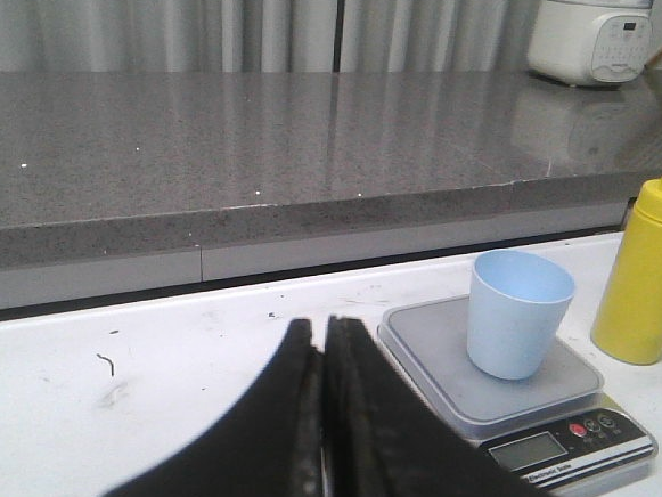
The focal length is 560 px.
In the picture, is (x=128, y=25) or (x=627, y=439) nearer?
(x=627, y=439)

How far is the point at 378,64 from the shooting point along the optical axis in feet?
4.087

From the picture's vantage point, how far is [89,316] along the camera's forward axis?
1.778ft

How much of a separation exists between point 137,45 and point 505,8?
2.651 ft

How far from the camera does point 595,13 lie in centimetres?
111.6

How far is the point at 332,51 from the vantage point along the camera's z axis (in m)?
1.184

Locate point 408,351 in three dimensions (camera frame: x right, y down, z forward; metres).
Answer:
(0.064, 0.086, 0.468)

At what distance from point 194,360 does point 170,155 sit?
28.5cm

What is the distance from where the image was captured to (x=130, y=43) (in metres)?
1.067

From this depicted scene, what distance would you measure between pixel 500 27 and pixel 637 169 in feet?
2.203

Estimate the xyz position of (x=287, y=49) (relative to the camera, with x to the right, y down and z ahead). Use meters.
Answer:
(-0.091, -0.418, 1.165)

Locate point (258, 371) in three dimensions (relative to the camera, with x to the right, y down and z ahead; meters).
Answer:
(-0.064, 0.107, 0.493)

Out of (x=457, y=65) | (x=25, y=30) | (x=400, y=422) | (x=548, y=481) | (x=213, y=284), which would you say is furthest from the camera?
(x=457, y=65)

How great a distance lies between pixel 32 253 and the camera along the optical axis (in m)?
0.509

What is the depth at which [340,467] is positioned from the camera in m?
0.087

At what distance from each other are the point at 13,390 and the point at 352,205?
0.353 meters

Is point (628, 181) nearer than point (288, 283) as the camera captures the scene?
No

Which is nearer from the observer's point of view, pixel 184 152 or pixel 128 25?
pixel 184 152

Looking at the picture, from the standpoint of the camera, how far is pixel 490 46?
1.300 meters

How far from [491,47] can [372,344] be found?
134.1 cm

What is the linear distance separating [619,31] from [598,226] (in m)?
0.569

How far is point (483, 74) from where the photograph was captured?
4.199 feet

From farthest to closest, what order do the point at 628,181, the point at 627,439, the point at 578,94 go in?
the point at 578,94, the point at 628,181, the point at 627,439
